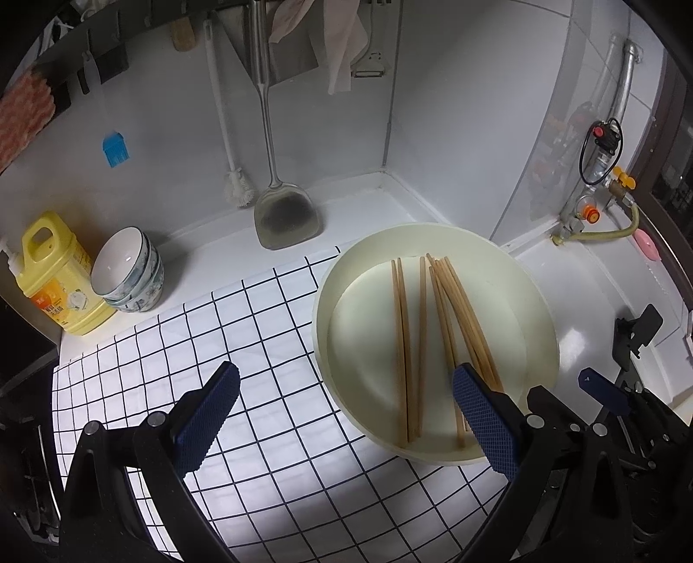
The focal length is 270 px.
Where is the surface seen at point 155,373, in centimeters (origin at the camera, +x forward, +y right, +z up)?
(28.0, -26.1, -11.5)

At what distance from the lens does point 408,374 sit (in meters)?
0.276

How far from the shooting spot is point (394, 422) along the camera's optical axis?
0.247 metres

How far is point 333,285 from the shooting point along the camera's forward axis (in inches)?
11.88

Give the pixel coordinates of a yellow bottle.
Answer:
[56,277]

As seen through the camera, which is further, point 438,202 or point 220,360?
point 438,202

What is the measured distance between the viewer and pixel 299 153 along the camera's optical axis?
0.388 meters

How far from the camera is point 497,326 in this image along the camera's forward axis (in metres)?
0.312

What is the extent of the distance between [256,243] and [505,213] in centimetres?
38.0

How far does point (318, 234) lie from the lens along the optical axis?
43.2 cm

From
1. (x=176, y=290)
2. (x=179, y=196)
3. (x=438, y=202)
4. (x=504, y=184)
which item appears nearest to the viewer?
(x=504, y=184)

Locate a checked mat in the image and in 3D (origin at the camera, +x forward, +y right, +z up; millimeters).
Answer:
(269, 328), at (329, -99, -50)

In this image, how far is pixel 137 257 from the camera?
0.268 m

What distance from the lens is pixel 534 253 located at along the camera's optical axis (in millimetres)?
430

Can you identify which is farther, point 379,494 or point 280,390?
point 280,390

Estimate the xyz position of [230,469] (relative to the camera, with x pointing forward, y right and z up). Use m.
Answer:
(0.227, -0.131, -0.202)

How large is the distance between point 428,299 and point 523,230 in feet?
0.787

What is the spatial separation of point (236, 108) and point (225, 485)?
469mm

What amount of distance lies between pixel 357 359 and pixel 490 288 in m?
0.219
